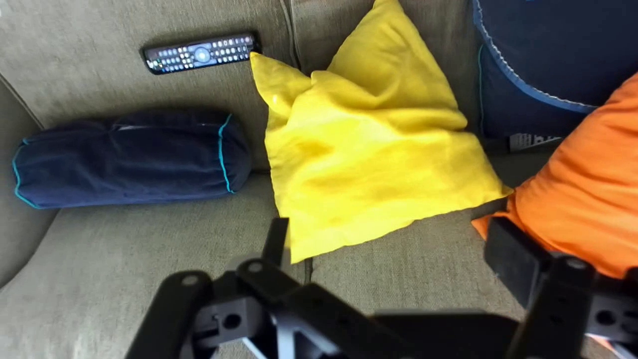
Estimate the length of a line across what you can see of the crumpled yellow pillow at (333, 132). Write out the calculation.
True size ≈ 32.7 cm
Opposite edges: (267, 154), (453, 94)
Apparent size = √((453 − 267)² + (154 − 94)²) = 195 px
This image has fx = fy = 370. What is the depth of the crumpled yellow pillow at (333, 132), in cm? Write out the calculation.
Depth = focal length × true size / apparent size = 370 × 32.7 / 195 = 62.0 cm
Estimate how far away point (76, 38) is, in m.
0.657
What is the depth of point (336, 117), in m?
0.527
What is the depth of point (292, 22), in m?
0.650
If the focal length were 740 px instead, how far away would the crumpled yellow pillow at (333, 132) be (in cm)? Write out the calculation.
Depth = focal length × true size / apparent size = 740 × 32.7 / 195 = 124.1 cm
